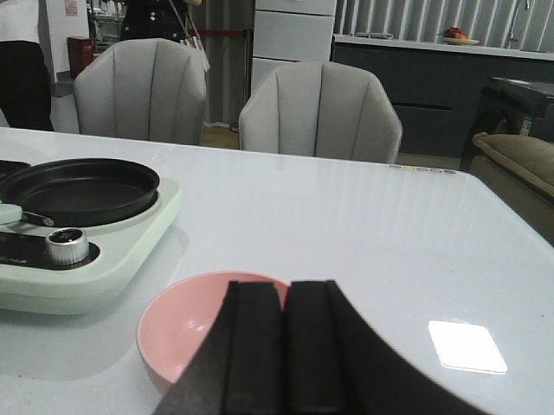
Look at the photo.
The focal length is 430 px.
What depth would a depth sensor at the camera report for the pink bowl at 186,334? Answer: Around 13.8 inches.
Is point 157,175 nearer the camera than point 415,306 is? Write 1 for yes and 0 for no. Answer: 0
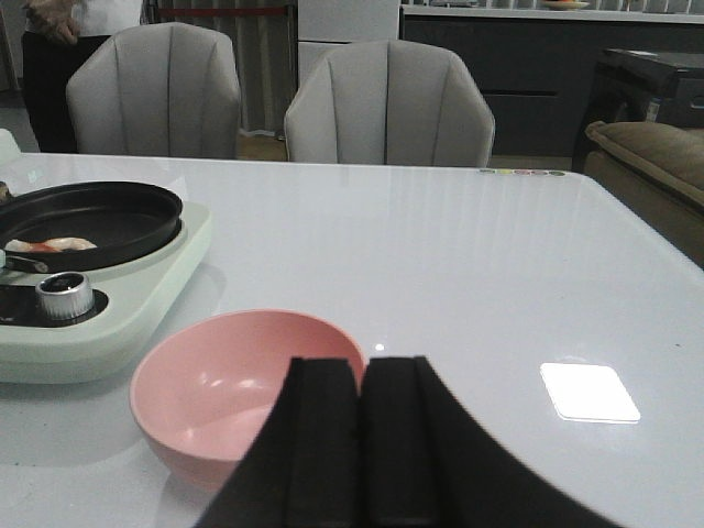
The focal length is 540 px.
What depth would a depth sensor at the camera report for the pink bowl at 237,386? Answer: Around 14.0 inches.
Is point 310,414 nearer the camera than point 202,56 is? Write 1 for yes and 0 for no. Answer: 1
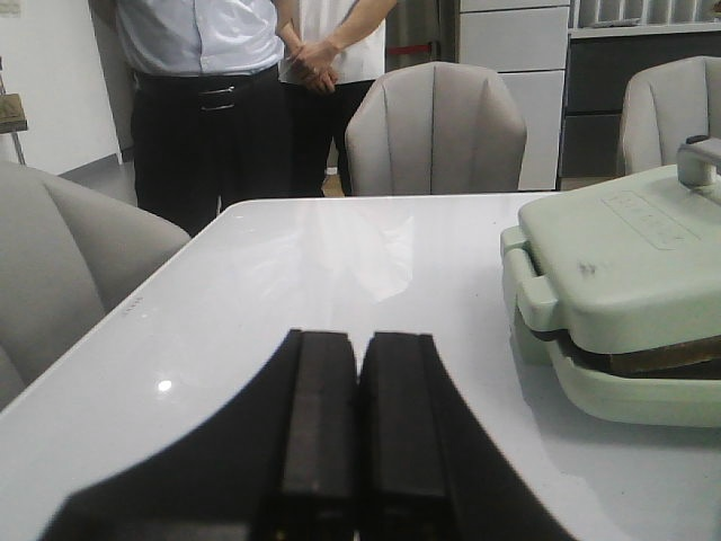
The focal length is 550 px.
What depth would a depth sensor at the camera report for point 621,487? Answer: Around 13.1 inches.
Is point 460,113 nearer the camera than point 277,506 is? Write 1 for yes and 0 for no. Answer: 0
